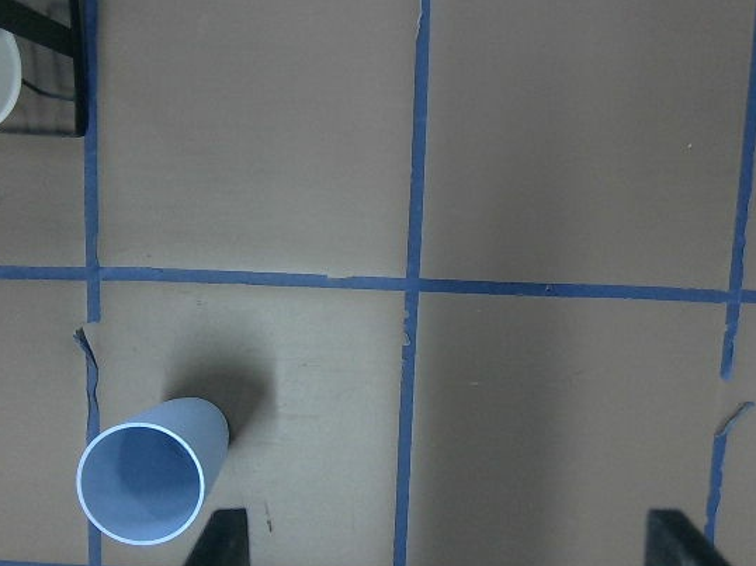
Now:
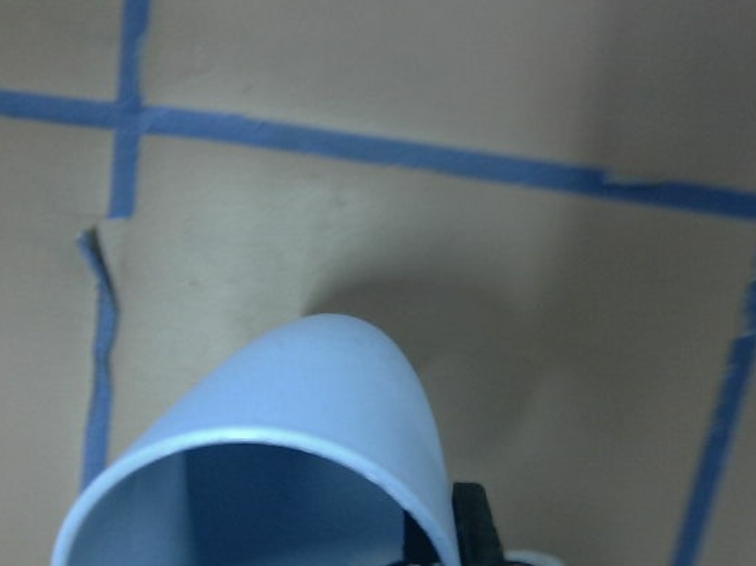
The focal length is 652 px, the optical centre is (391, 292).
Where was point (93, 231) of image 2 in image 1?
[81, 329]
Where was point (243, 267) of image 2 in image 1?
[157, 339]
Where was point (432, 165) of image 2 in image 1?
[243, 280]
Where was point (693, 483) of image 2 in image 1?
[396, 422]
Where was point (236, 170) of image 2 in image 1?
[149, 293]
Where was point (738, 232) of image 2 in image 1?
[392, 296]
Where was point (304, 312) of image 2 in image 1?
[190, 358]
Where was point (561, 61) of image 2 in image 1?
[295, 226]
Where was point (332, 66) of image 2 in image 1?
[189, 240]
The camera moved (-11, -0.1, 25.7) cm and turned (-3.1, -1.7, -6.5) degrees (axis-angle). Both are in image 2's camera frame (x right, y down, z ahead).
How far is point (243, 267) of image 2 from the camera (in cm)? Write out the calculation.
Match in image 1: (157, 339)
Lens distortion: small
Without the rotation = (157, 339) rotated by (3.1, 1.7, 6.5) degrees = (177, 278)
Disparity in x = 177 - 243 = -66 px
Pixels from centre = 177 - 391 = -214 px
Depth = (focal length * move right - pixels from centre * move ahead) / disparity = (652 * (-11) - (-214) * 25.7) / (-66) = (-7172 - (-5499.8)) / (-66) = -1672.2 / (-66) = 25.3 cm
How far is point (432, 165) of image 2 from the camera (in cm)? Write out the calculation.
Match in image 1: (243, 280)
Lens distortion: small
Without the rotation = (243, 280) rotated by (3.1, 1.7, 6.5) degrees = (267, 229)
Disparity in x = 267 - 432 = -165 px
Pixels from centre = 267 - 391 = -124 px
Depth = (focal length * move right - pixels from centre * move ahead) / disparity = (652 * (-11) - (-124) * 25.7) / (-165) = (-7172 - (-3186.8)) / (-165) = -3985.2 / (-165) = 24.2 cm
